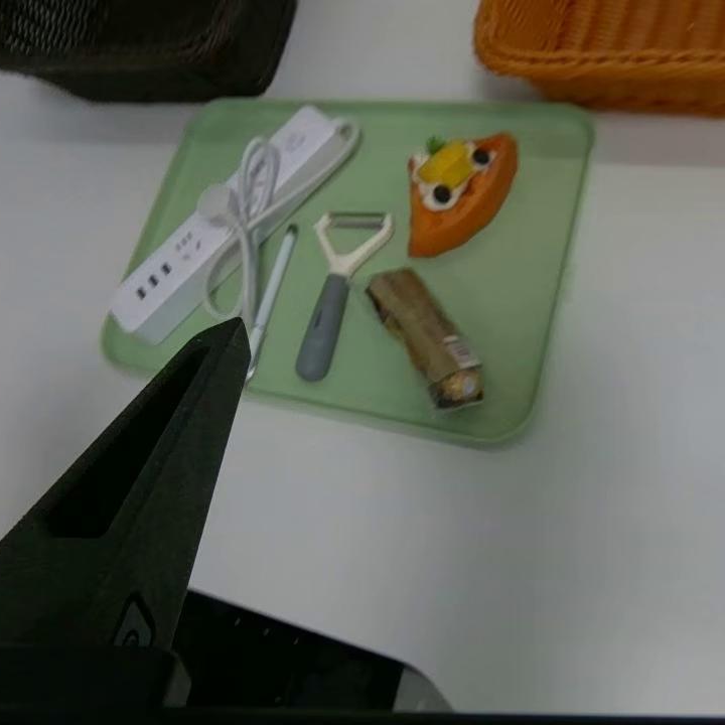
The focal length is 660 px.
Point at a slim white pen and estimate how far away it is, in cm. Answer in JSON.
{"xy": [290, 235], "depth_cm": 52.9}
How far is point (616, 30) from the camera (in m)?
0.50
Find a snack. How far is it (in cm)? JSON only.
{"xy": [411, 313], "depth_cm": 44.2}
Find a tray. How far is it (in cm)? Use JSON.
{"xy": [491, 280], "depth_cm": 46.8}
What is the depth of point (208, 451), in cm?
9.7
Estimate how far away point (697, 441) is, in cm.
39.7
